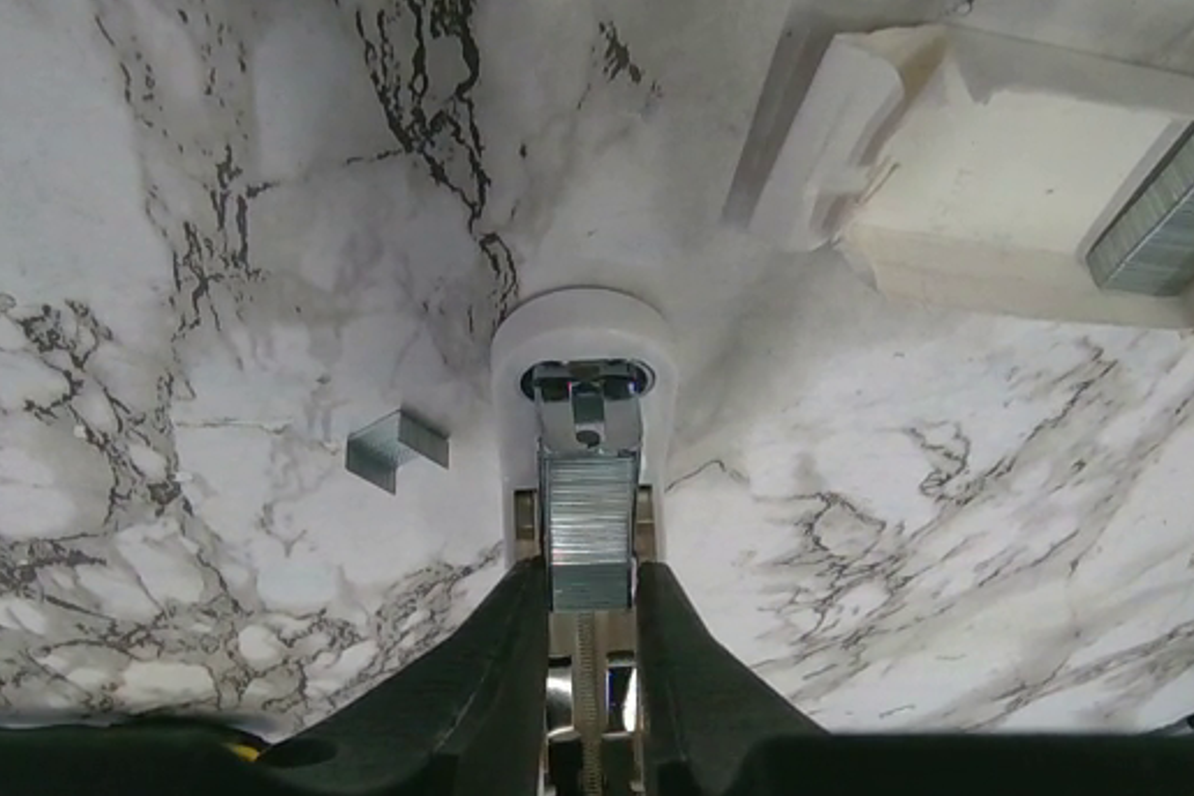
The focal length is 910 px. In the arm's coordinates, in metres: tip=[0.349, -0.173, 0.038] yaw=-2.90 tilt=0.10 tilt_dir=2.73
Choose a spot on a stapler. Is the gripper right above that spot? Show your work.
Stapler: at (581, 364)
Where the gripper would land: (593, 582)
Gap right in the image ≈ 0.001 m
Gap up in the image ≈ 0.034 m
Image right, in the arm's axes = (cos(yaw), sin(yaw)) = (cos(-2.90), sin(-2.90)) = (-0.971, -0.239)
Image up, in the arm's axes = (-sin(yaw), cos(yaw)) = (0.239, -0.971)
Move = gap right × image right + gap up × image up = 0.001 × (-0.971, -0.239) + 0.034 × (0.239, -0.971) = (0.007, -0.033) m
New position = tip + move = (0.349, -0.173) + (0.007, -0.033) = (0.356, -0.206) m
Length of the move = √(0.007² + (-0.033)²) = 0.034 m
Lined up (within 0.02 m)? 0.034 ≥ 0.02, so no
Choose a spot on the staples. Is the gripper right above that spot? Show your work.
Staples: at (586, 531)
Where the gripper would land: (593, 582)
Gap right in the image ≈ -0.001 m
Gap up in the image ≈ 0.010 m
Image right, in the arm's axes = (cos(yaw), sin(yaw)) = (cos(-2.90), sin(-2.90)) = (-0.971, -0.239)
Image up, in the arm's axes = (-sin(yaw), cos(yaw)) = (0.239, -0.971)
Move = gap right × image right + gap up × image up = -0.001 × (-0.971, -0.239) + 0.010 × (0.239, -0.971) = (0.003, -0.009) m
New position = tip + move = (0.349, -0.173) + (0.003, -0.009) = (0.352, -0.182) m
Length of the move = √(0.003² + (-0.009)²) = 0.009 m
Lined up (within 0.02 m)? 0.009 < 0.02, so yes
